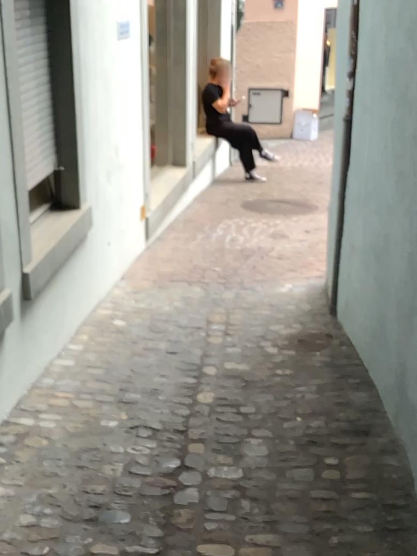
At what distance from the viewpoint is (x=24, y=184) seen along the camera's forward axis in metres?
3.73

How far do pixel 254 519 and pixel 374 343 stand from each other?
138 cm

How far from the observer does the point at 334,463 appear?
3252 millimetres

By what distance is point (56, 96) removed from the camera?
14.5 ft

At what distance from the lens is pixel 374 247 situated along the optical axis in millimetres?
4042

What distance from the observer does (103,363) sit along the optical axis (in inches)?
166

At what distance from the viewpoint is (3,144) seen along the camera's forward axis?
336cm

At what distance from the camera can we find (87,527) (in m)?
2.80

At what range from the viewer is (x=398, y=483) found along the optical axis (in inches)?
122

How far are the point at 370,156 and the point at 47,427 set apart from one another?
1956mm

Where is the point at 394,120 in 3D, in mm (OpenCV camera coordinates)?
(754, -639, 3549)

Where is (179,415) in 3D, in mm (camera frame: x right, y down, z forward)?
(-126, 593, 3669)

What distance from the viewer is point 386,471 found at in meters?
3.19

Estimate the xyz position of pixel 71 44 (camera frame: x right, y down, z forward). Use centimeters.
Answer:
(-71, -121, 445)
